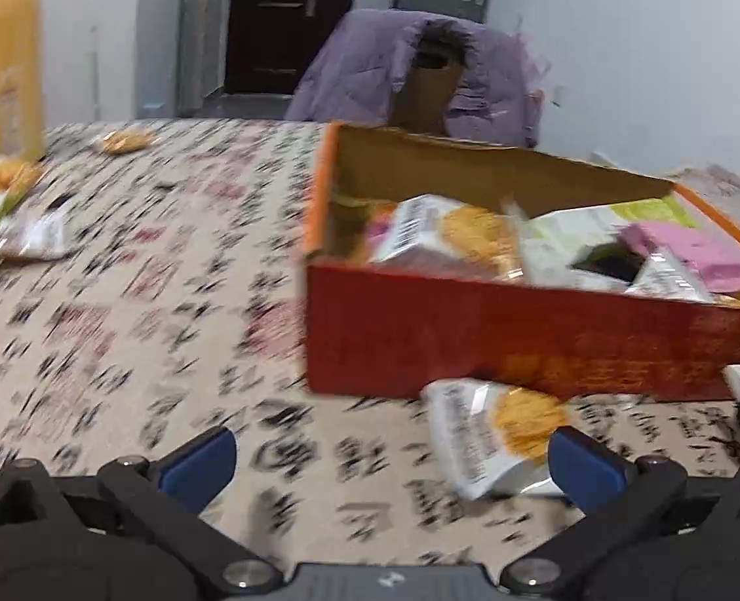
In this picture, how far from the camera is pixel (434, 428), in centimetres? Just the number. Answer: 18.8
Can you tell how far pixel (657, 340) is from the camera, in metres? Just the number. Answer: 0.204
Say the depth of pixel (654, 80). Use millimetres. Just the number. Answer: 1164
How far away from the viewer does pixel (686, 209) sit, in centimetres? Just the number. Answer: 37.3
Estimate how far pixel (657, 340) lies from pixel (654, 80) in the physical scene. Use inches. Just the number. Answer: 53.6
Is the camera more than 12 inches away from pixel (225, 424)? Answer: Nope
